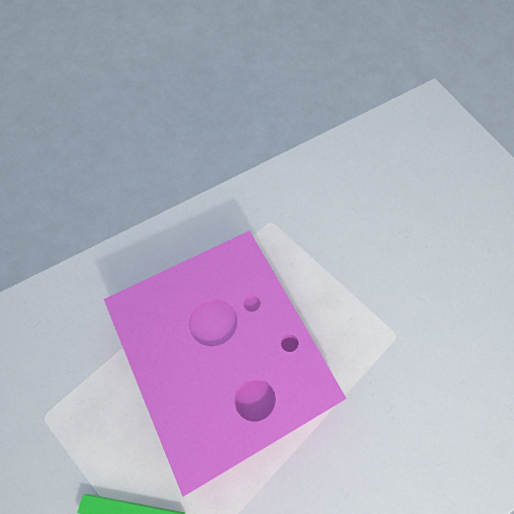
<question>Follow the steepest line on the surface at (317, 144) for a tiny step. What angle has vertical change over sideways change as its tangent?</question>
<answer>0 degrees</answer>
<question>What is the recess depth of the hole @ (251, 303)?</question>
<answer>6 mm</answer>
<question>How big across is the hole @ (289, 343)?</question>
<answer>19 mm</answer>
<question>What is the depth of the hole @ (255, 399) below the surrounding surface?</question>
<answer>16 mm</answer>
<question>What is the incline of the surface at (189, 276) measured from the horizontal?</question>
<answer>0 degrees</answer>
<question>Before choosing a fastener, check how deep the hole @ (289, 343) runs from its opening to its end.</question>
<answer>14 mm</answer>
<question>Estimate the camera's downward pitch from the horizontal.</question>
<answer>66 degrees</answer>
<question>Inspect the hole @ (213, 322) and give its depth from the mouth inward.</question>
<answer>6 mm</answer>
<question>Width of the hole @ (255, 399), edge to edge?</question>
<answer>41 mm</answer>
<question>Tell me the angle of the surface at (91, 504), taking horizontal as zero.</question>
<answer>0 degrees</answer>
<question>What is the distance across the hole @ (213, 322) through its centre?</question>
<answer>52 mm</answer>
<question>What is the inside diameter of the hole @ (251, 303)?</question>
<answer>18 mm</answer>
